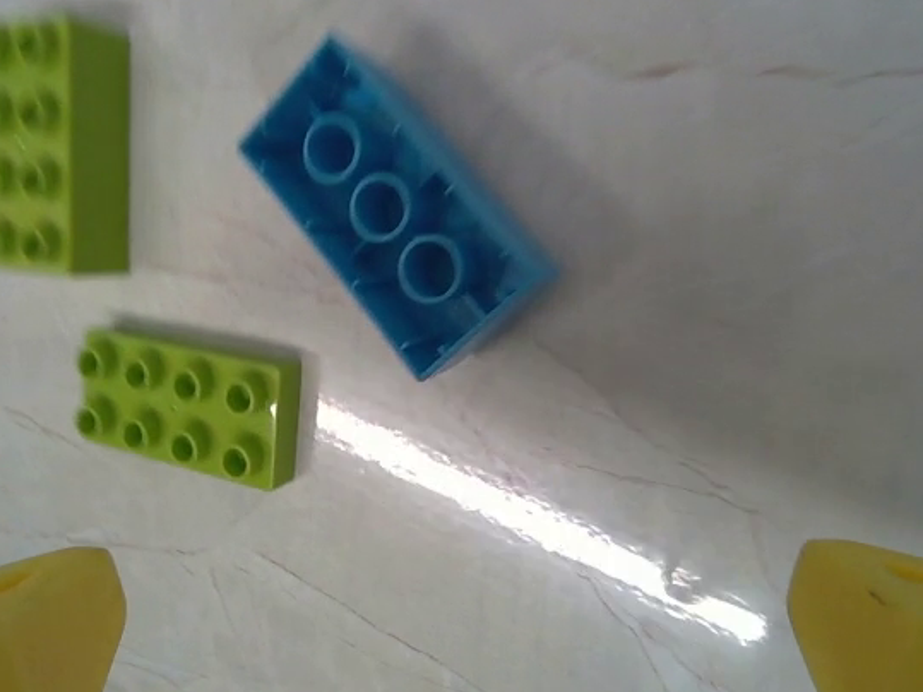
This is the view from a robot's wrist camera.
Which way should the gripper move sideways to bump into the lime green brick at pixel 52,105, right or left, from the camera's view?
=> Left
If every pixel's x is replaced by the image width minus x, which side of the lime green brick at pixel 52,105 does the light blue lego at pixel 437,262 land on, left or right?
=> Left
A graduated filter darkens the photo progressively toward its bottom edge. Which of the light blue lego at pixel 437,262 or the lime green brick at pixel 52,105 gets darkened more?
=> The light blue lego
